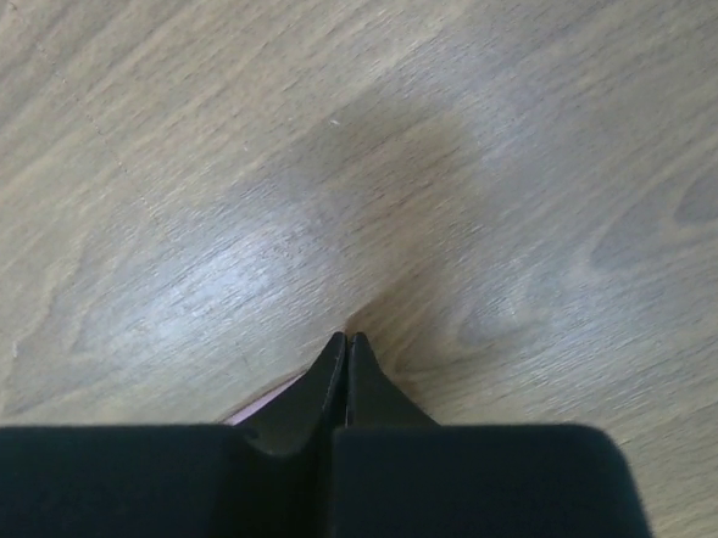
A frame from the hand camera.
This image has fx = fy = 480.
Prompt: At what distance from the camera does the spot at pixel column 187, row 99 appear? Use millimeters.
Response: 143 mm

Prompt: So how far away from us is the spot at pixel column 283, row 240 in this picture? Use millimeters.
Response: 148 mm

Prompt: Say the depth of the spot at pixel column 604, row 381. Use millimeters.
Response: 146 mm

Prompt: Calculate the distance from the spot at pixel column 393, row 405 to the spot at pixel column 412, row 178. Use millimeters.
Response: 74 mm

